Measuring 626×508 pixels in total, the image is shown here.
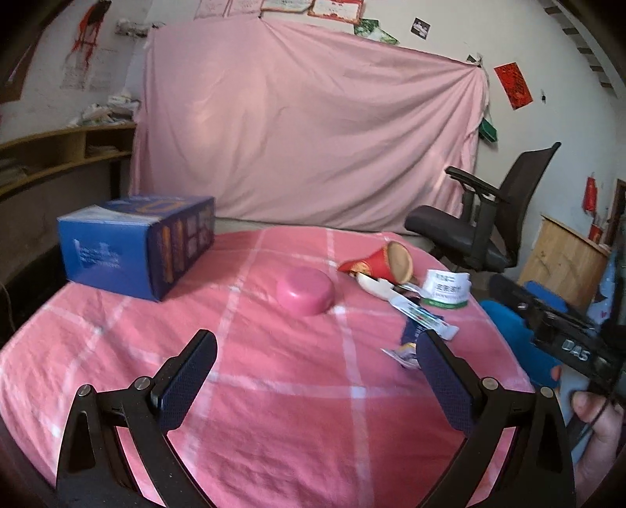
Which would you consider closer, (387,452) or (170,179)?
(387,452)

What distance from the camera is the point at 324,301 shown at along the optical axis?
0.226 meters

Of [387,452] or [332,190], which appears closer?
[387,452]

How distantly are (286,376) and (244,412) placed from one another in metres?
0.042

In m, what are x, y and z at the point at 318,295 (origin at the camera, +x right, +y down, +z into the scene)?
(0.004, 0.030, 0.224)

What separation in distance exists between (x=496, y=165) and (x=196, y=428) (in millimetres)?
1709

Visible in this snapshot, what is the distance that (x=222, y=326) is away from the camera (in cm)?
18.6

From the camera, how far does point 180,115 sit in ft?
2.910

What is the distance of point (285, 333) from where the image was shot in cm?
19.3

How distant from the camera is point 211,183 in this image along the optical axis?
42.87 inches

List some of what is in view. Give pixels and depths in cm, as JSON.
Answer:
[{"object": "pink round lid", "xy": [305, 291], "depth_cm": 22.5}, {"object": "tipped red paper cup", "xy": [385, 262], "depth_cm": 26.0}, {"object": "pink checked tablecloth", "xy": [273, 351], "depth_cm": 17.6}, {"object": "black office chair", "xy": [481, 219], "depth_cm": 57.8}, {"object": "blue box", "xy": [136, 251], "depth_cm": 16.0}, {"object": "white sachet", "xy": [424, 317], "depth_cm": 21.8}]

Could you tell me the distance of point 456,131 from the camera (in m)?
0.974

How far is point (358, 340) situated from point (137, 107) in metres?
1.434

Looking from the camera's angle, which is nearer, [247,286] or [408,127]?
[247,286]

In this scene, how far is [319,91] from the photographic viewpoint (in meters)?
0.925

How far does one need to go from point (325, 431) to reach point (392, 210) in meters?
1.204

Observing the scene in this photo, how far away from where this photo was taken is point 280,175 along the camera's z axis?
3.640 feet

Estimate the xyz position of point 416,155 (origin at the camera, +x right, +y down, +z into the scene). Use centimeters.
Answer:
(51.7, -55.2, 105.4)
